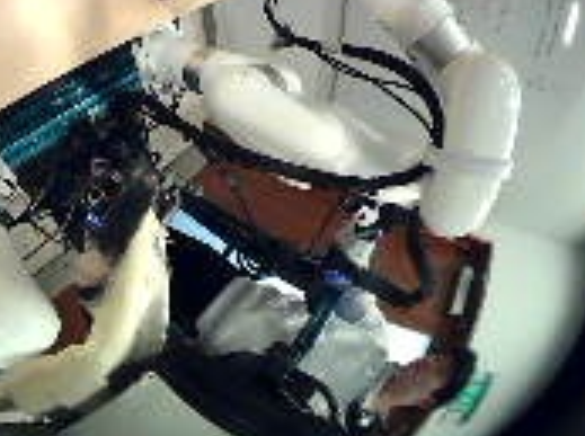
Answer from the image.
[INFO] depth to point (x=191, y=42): 0.369 metres
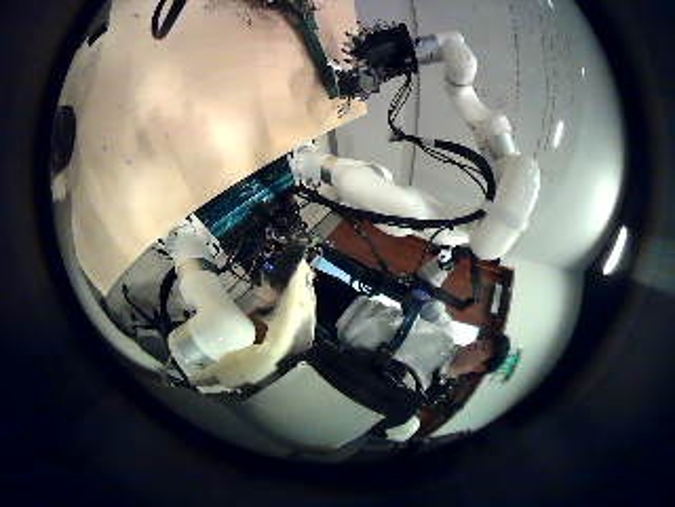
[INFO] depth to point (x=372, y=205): 0.300 metres
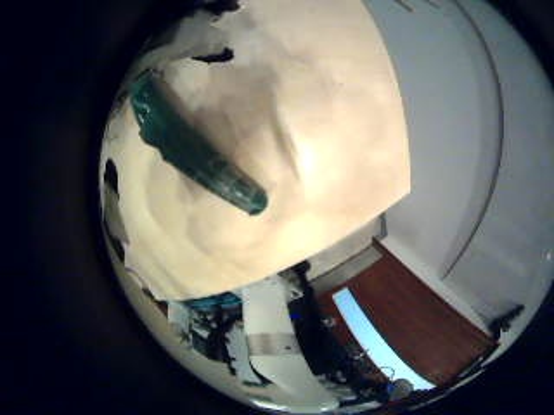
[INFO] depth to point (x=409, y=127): 0.594 metres
